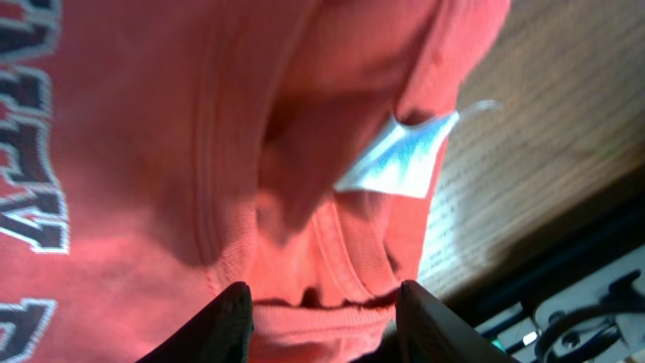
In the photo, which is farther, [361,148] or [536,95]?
[536,95]

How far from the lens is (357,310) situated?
0.140m

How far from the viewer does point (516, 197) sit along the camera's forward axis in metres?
0.166

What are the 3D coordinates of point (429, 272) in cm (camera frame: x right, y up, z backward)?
(5.7, -5.0, -17.9)

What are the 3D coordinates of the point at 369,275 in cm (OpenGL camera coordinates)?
(1.8, -3.8, -13.1)

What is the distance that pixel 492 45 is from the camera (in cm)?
13.7

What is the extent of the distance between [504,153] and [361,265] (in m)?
0.090

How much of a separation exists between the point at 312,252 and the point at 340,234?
14mm

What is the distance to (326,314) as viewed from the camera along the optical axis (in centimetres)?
13.9

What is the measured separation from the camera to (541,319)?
0.161 metres

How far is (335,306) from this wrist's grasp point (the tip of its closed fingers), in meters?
0.049

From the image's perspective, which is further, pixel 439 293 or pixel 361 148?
pixel 439 293

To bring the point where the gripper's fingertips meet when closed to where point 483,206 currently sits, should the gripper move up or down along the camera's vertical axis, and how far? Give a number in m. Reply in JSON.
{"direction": "up", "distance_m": 0.021}

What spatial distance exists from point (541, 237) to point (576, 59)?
9.1 cm

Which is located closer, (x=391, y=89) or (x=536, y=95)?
(x=391, y=89)

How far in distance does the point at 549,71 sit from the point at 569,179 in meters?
0.058

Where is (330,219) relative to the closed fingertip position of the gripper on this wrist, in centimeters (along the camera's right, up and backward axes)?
(0.3, 2.0, -2.7)

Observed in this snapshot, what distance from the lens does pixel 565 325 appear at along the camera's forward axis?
160mm

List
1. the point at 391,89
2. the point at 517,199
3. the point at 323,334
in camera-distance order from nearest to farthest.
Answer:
the point at 391,89 < the point at 323,334 < the point at 517,199

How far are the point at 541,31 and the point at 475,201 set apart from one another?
3.14 inches

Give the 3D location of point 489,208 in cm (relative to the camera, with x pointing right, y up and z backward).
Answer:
(8.4, -1.3, -16.7)

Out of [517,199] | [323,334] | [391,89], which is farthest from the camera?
[517,199]

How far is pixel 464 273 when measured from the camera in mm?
181

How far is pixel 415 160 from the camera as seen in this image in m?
0.112

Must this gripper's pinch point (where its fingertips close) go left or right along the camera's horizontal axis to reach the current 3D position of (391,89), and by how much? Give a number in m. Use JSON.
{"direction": "right", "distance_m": 0.022}

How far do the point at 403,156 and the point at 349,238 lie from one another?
0.037 metres

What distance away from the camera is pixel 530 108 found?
0.487 ft
